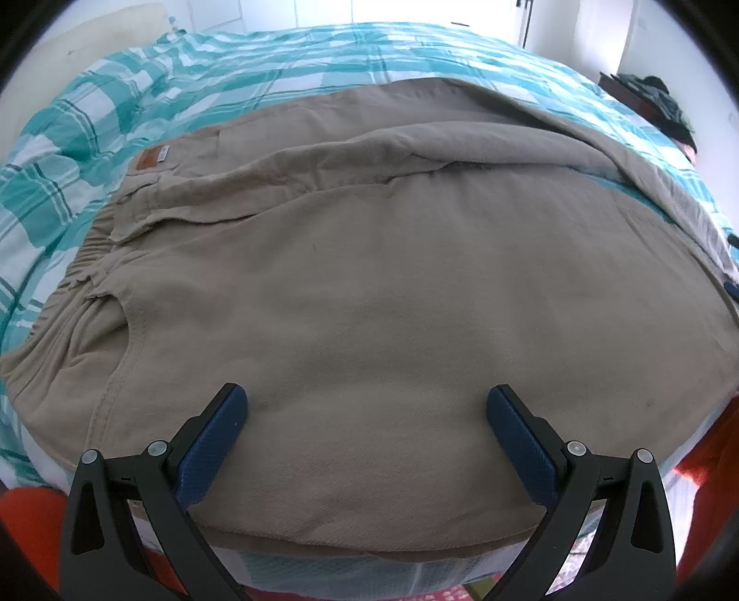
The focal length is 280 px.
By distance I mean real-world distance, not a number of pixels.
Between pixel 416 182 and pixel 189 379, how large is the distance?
0.175m

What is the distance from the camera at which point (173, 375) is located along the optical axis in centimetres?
10.7

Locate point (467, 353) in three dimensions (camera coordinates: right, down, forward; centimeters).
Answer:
(4.0, 1.9, 10.7)

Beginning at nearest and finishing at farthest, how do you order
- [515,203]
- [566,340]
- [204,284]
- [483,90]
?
1. [566,340]
2. [204,284]
3. [515,203]
4. [483,90]

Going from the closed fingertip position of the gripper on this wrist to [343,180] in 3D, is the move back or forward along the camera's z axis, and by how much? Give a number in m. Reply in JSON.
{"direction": "forward", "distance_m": 0.042}

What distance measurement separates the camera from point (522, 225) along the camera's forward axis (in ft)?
0.492

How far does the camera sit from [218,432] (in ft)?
0.252

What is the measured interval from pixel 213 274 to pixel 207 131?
236 millimetres

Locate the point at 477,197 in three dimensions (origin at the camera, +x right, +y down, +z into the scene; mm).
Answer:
(74, -71, 167)

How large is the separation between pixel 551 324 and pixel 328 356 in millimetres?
100

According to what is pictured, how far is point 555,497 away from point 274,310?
128mm

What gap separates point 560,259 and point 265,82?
468 mm

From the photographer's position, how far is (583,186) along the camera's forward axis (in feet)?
0.601

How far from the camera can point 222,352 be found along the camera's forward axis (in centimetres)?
11.5

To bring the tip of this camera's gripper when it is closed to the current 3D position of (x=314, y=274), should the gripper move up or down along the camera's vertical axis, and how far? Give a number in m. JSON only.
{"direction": "up", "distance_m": 0.049}

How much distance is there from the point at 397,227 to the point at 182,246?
132mm

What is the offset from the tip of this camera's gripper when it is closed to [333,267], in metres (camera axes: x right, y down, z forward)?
(-0.015, -0.053, 0.003)

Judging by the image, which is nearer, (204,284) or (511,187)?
(204,284)

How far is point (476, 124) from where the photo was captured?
0.627ft

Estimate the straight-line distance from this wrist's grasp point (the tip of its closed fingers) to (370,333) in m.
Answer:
0.029

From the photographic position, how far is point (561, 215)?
156 mm

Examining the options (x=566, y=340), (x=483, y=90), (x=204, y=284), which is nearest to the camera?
(x=566, y=340)

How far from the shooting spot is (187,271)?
0.445 feet

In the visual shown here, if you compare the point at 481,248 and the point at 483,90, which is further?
the point at 483,90

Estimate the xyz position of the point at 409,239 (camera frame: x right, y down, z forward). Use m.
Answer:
(0.023, -0.034, 0.145)

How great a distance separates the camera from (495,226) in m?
0.150
